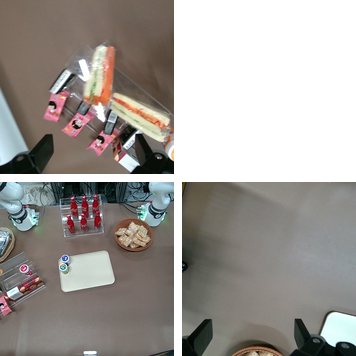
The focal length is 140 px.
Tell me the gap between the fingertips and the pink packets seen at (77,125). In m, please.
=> 0.334m
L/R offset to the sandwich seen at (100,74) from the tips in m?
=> 0.001m right
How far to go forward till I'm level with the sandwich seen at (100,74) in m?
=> 0.135m
